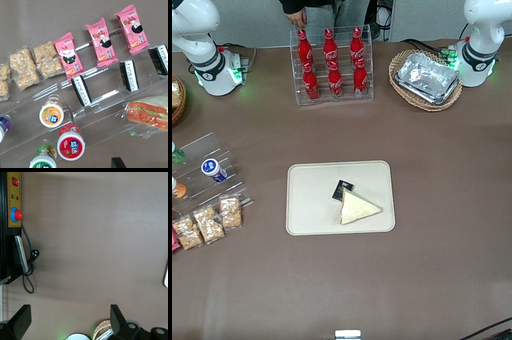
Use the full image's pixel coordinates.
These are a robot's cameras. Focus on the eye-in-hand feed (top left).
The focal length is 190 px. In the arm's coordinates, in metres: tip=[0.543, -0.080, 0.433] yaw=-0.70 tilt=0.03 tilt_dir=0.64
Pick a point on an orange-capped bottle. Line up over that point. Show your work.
Orange-capped bottle: pixel (51, 113)
Spot straight below the gripper: (66, 97)
Gap right in the picture: about -0.031 m
Gap up in the picture: about -0.017 m
Picture right, in the arm's axes = (cos(yaw), sin(yaw)) = (cos(-0.70), sin(-0.70)) = (0.765, -0.644)
Picture up, in the arm's axes = (-sin(yaw), cos(yaw)) = (0.644, 0.765)
Move = gap right * picture right + gap up * picture up = -0.031 * (0.765, -0.644) + (-0.017) * (0.644, 0.765) = (-0.035, 0.007) m
New position = tip + move = (0.543, -0.080) + (-0.035, 0.007) = (0.508, -0.073) m
Distance to move = sqrt((-0.035)^2 + 0.007^2) = 0.036 m
Lined up to begin with (within 0.02 m)? 0.036 >= 0.02, so no
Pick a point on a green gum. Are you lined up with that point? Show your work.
Green gum: pixel (43, 164)
Spot straight below the gripper: (66, 97)
Gap right in the picture: about -0.044 m
Gap up in the picture: about -0.106 m
Picture right, in the arm's axes = (cos(yaw), sin(yaw)) = (cos(-0.70), sin(-0.70)) = (0.765, -0.644)
Picture up, in the arm's axes = (-sin(yaw), cos(yaw)) = (0.644, 0.765)
Move = gap right * picture right + gap up * picture up = -0.044 * (0.765, -0.644) + (-0.106) * (0.644, 0.765) = (-0.102, -0.053) m
New position = tip + move = (0.543, -0.080) + (-0.102, -0.053) = (0.441, -0.133) m
Distance to move = sqrt((-0.102)^2 + (-0.053)^2) = 0.115 m
Lined up (within 0.02 m)? 0.115 >= 0.02, so no
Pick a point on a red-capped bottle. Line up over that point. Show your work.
Red-capped bottle: pixel (71, 145)
Spot straight below the gripper: (66, 97)
Gap right in the picture: about 0.011 m
Gap up in the picture: about -0.068 m
Picture right, in the arm's axes = (cos(yaw), sin(yaw)) = (cos(-0.70), sin(-0.70)) = (0.765, -0.644)
Picture up, in the arm's axes = (-sin(yaw), cos(yaw)) = (0.644, 0.765)
Move = gap right * picture right + gap up * picture up = 0.011 * (0.765, -0.644) + (-0.068) * (0.644, 0.765) = (-0.035, -0.059) m
New position = tip + move = (0.543, -0.080) + (-0.035, -0.059) = (0.508, -0.139) m
Distance to move = sqrt((-0.035)^2 + (-0.059)^2) = 0.069 m
Lined up to begin with (within 0.02 m)? 0.069 >= 0.02, so no
